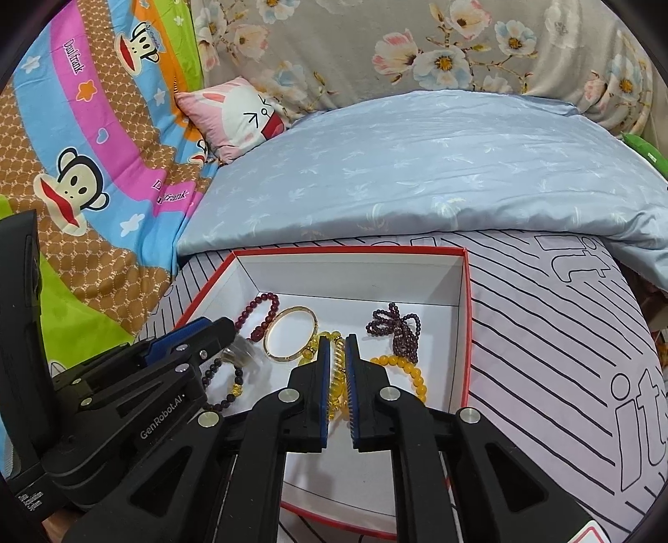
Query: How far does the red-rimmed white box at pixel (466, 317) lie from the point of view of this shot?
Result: About 14.1 cm.
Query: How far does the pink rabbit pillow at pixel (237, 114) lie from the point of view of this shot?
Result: About 71.6 cm.
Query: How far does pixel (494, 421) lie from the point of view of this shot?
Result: About 13.5 cm.
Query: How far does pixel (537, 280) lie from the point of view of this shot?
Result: About 19.7 cm.
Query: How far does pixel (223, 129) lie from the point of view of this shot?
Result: About 70.3 cm.
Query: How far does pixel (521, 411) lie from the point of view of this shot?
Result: About 13.0 cm.
